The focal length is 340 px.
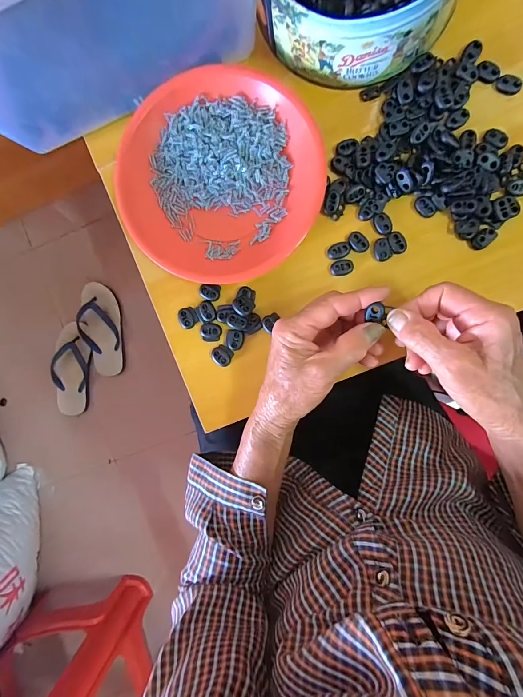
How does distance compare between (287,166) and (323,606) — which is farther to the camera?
(287,166)

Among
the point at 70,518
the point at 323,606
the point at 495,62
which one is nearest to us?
the point at 323,606

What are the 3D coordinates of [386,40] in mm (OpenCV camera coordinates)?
(101, -250, 273)

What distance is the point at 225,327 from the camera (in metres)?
0.345

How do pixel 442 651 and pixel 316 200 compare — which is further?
pixel 316 200

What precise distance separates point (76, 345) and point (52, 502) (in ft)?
1.403

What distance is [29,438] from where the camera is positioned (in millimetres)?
893

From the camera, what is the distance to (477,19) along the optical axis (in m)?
0.312

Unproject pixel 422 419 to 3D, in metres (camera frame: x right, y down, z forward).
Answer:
(0.184, 0.081, 0.383)

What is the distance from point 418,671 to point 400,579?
10.6 cm

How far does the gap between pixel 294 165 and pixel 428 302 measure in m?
0.185

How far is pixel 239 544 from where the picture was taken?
32.0 cm

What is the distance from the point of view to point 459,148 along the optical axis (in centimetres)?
31.2

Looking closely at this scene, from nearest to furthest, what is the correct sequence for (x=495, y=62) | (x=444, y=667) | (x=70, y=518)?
(x=444, y=667) → (x=495, y=62) → (x=70, y=518)

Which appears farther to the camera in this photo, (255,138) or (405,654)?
(255,138)

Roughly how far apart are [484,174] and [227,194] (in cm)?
23.9

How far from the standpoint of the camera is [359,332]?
0.883ft

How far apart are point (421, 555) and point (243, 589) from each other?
0.540 ft

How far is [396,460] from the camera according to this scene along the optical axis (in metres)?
0.358

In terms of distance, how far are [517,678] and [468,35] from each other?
0.476m

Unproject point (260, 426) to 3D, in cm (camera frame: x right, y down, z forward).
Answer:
(-0.1, 6.9, 29.8)

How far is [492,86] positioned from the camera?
1.021 feet

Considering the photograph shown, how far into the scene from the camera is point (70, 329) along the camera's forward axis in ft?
2.750
